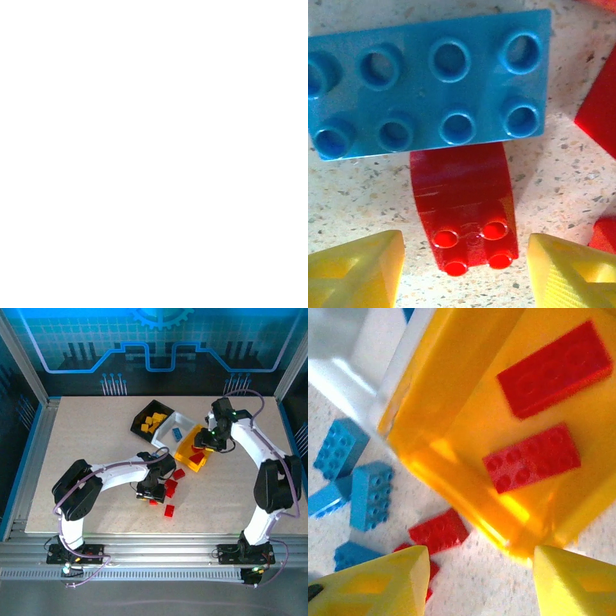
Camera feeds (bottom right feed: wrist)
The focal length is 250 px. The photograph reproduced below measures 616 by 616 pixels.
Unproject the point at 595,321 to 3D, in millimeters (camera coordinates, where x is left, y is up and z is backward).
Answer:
(-85, 90, -155)

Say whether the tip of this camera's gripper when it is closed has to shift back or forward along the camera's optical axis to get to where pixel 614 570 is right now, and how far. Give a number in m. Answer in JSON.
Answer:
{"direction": "back", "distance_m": 0.026}

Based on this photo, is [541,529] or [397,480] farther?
[397,480]

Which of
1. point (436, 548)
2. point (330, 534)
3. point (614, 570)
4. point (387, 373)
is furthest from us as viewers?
point (330, 534)

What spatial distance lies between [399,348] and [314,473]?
23.8 centimetres

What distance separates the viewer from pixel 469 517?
18.7cm

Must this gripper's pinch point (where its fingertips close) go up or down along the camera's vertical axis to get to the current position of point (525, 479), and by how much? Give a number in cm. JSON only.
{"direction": "up", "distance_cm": 2.3}

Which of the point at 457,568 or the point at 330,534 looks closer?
the point at 457,568

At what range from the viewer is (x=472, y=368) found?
0.174 meters

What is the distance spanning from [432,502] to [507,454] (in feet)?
0.329

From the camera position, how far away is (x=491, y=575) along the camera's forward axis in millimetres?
235

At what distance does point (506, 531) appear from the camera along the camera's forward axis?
0.174m

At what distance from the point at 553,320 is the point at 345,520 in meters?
0.292

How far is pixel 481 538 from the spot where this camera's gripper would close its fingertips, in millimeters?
142

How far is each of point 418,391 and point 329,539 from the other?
26.7cm

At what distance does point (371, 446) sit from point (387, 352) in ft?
0.305

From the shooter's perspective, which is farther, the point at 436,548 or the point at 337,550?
the point at 337,550

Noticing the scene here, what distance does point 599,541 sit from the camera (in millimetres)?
186

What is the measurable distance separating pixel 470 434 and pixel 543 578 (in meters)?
0.144

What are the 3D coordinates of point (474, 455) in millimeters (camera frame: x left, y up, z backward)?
(-11, 5, -210)

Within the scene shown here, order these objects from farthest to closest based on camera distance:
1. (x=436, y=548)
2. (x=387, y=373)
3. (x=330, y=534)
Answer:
(x=330, y=534)
(x=436, y=548)
(x=387, y=373)

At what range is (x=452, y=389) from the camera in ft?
0.571

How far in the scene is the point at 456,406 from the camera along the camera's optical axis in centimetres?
19.6

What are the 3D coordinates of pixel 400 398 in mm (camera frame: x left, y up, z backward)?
(34, 35, -140)

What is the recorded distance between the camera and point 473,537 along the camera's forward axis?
0.234 m

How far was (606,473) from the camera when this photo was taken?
4.49 inches

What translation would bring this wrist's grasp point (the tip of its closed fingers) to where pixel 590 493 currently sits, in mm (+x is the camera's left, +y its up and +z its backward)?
(-53, 21, -21)
